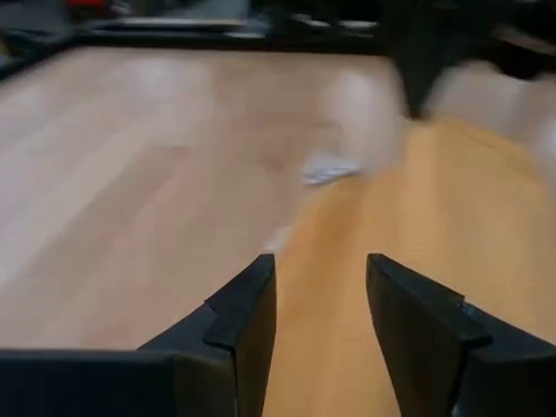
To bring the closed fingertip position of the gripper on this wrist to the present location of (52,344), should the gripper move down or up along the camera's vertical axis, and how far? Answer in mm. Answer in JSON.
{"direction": "down", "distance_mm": 58}

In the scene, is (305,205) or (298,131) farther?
(298,131)

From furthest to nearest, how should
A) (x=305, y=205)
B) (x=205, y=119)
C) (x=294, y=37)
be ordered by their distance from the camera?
(x=294, y=37)
(x=205, y=119)
(x=305, y=205)

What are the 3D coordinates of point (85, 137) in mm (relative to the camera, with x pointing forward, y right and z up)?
(415, -211, 78)

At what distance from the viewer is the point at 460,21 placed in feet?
0.75

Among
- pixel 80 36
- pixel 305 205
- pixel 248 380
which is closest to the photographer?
pixel 248 380

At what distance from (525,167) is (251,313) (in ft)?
1.17

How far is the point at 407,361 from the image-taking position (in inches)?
3.11

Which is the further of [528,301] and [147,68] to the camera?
[147,68]

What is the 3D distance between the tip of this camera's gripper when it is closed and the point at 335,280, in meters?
0.14

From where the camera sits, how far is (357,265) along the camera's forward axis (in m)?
0.25

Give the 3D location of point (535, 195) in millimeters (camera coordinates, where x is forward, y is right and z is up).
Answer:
(304, 214, 11)

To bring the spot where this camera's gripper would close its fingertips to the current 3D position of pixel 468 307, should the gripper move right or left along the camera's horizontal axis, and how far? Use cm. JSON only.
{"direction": "right", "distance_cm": 2.4}

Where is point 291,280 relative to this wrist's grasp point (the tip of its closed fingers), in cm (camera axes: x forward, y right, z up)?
(13.3, -0.4, -2.6)

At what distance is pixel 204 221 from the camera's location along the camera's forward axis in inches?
11.95

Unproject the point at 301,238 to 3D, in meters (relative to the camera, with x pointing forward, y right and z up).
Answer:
(0.273, 0.017, -0.022)

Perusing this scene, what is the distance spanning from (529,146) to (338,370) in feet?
1.01

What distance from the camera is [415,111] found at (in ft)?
0.81

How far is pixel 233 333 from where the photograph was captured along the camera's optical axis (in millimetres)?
63

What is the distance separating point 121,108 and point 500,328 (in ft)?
1.63

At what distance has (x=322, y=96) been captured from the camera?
484 mm

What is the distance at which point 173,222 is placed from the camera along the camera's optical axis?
0.30 m

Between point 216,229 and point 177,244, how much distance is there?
31 millimetres

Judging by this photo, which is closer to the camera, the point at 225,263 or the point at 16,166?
the point at 225,263

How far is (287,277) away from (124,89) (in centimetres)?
41.2

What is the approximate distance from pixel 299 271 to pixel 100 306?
5.08 inches

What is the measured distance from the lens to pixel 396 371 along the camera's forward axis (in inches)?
3.35
